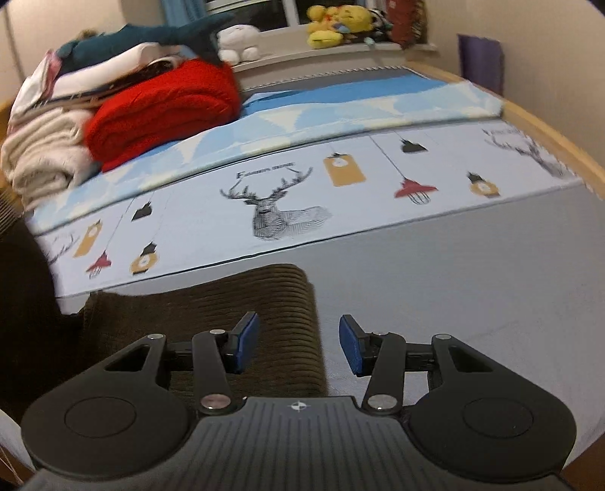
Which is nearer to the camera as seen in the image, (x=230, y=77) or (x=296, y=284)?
(x=296, y=284)

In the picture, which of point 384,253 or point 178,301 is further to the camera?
point 384,253

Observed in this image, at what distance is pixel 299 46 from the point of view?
1.231 metres

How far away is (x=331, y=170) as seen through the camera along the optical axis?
21.31 inches

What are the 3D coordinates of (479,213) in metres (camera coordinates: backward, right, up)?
(-0.382, 0.286, 0.064)

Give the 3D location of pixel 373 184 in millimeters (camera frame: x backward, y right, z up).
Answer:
(-481, 131, 123)

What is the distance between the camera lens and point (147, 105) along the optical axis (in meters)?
0.738

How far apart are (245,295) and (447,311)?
229 millimetres

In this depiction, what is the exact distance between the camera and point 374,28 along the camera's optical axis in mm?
1101

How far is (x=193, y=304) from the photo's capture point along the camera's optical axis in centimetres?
31.5

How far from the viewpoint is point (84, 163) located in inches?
32.47

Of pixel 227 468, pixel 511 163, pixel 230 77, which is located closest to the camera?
pixel 227 468

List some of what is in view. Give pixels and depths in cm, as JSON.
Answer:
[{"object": "brown pants", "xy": [242, 302], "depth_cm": 30.2}, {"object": "grey bed", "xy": [454, 272], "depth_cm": 32.0}, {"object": "red blanket", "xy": [163, 110], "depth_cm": 76.7}]

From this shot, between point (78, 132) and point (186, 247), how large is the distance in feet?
2.883

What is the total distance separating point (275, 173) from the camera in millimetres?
575

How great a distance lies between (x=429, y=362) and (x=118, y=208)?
789 mm

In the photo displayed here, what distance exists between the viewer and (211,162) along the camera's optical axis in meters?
0.666

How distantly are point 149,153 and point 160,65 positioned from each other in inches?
13.55
